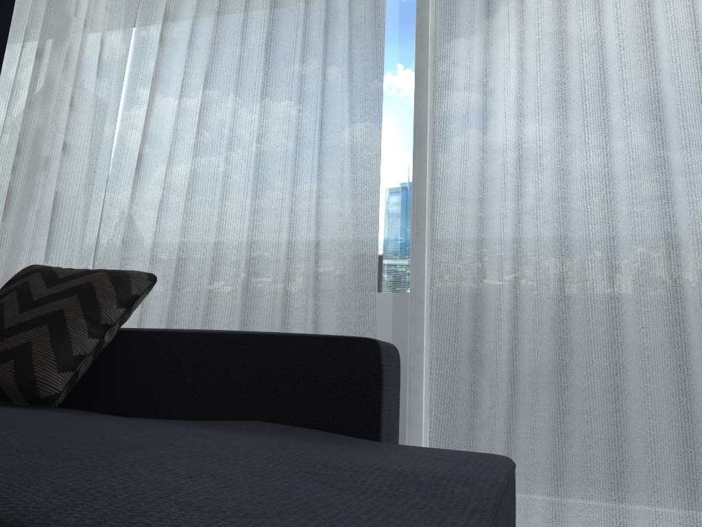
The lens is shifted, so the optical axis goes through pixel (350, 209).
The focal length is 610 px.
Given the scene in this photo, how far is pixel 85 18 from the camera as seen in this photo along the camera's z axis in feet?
8.55

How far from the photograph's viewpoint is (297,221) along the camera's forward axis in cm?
209

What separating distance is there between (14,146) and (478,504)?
2.62 metres

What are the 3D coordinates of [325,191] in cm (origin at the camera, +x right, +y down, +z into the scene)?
(-9, -6, 206)

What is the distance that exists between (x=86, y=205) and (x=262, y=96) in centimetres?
83

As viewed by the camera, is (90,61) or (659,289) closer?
(659,289)

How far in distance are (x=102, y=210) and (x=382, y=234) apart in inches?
43.3

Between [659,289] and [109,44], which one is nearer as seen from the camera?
[659,289]

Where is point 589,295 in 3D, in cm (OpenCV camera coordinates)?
(68, 24, 173)

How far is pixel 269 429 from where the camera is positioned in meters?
1.03

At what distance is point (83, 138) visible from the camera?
2.50 metres

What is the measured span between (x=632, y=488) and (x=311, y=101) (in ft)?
5.14

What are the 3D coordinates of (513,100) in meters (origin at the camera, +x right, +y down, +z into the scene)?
(0.52, -0.35, 1.94)

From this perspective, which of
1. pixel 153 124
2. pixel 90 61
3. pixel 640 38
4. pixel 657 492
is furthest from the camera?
pixel 90 61

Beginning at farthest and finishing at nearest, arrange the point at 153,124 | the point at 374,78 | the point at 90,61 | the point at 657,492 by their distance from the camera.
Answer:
1. the point at 90,61
2. the point at 153,124
3. the point at 374,78
4. the point at 657,492

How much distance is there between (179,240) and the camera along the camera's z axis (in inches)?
85.5

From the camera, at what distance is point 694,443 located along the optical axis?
59.5 inches

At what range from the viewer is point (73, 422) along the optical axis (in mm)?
869

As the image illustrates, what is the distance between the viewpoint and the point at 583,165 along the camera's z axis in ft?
6.02

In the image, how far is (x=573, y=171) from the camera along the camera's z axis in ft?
5.91

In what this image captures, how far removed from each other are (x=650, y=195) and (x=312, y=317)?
1.08m

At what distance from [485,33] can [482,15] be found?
0.27 feet
